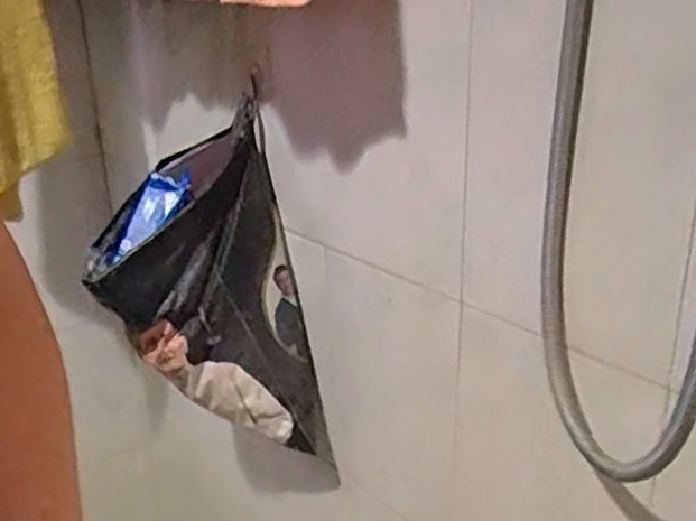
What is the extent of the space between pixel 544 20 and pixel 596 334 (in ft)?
0.809

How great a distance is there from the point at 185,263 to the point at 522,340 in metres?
0.380

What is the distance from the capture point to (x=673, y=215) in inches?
20.29

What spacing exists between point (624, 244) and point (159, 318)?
47.5 centimetres

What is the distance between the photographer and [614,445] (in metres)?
0.592

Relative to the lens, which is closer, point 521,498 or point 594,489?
point 594,489

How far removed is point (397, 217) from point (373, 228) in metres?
0.039

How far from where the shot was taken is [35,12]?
84.6 cm

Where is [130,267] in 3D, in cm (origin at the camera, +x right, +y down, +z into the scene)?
(-23.3, 0.7, 79.0)

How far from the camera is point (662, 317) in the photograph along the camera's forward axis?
538mm

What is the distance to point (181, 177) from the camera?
0.815m

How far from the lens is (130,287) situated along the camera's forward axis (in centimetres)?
79.0

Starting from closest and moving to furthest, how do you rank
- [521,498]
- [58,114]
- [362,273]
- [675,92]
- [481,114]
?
1. [675,92]
2. [481,114]
3. [521,498]
4. [362,273]
5. [58,114]

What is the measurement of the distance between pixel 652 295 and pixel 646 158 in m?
0.100

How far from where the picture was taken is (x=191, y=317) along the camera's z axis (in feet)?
2.663

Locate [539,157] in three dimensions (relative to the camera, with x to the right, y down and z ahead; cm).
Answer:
(14.7, -7.9, 56.8)

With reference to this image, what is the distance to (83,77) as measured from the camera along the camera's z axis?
1.180 m

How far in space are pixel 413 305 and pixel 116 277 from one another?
319 millimetres

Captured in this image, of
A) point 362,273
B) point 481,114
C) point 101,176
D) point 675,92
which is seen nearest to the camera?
point 675,92

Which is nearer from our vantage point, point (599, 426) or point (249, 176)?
point (599, 426)

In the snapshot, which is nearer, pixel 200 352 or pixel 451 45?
pixel 451 45

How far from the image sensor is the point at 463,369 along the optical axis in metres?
0.697

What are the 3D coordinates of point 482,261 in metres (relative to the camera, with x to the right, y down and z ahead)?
(0.117, 0.001, 0.641)
